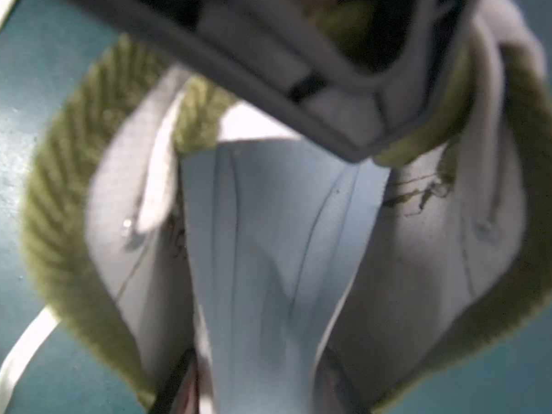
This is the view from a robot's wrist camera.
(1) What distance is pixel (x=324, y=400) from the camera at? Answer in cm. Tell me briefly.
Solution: Roughly 8.3 centimetres.
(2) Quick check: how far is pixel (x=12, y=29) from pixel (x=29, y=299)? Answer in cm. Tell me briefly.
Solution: Looks like 10.8 centimetres.
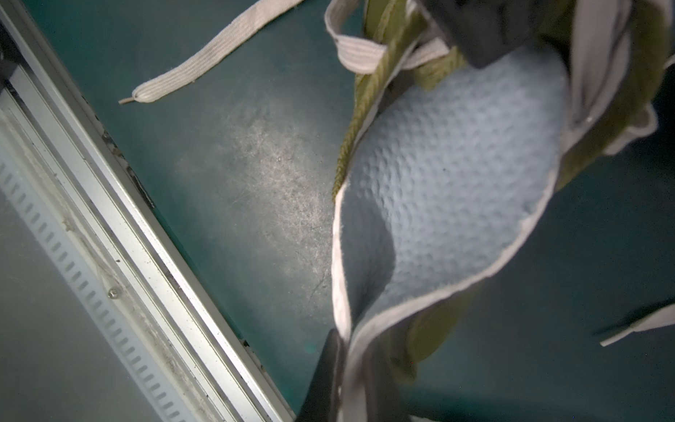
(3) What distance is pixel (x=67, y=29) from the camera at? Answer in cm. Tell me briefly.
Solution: Roughly 21.5 centimetres.
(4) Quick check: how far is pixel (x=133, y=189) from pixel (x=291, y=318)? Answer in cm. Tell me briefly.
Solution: Looks like 18.2 centimetres.
